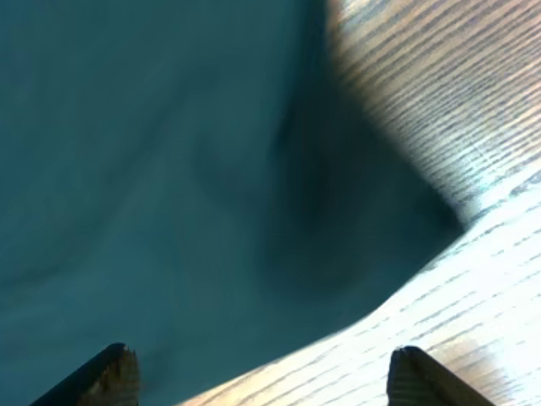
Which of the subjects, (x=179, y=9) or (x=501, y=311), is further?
(x=501, y=311)

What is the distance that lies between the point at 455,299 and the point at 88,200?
18.5cm

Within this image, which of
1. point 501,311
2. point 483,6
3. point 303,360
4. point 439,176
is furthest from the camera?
point 303,360

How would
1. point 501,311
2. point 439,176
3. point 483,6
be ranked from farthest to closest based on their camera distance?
point 501,311 → point 439,176 → point 483,6

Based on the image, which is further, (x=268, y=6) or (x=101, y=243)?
(x=101, y=243)

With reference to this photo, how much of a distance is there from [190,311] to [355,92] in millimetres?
140

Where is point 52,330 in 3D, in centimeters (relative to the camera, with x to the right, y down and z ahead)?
(-12.4, 7.3, 27.2)

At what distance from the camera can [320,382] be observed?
26.9cm

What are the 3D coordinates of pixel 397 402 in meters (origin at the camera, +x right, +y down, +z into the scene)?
(0.024, 0.038, 0.094)

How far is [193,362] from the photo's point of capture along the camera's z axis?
27.2 centimetres

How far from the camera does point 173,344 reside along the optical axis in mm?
267

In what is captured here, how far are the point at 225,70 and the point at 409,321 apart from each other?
0.499 feet

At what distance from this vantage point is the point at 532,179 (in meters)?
0.205

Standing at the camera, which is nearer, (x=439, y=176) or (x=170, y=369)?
(x=439, y=176)

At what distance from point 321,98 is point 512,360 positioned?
0.166 m

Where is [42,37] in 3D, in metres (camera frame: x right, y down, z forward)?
(-0.097, -0.070, 0.201)

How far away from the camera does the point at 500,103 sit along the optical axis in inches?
7.63

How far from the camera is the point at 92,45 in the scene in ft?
0.656

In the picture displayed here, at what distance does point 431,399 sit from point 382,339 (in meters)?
0.185

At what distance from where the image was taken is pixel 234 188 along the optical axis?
0.722 feet

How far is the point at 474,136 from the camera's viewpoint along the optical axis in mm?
201

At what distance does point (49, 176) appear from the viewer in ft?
0.753

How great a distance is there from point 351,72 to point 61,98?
0.418 ft
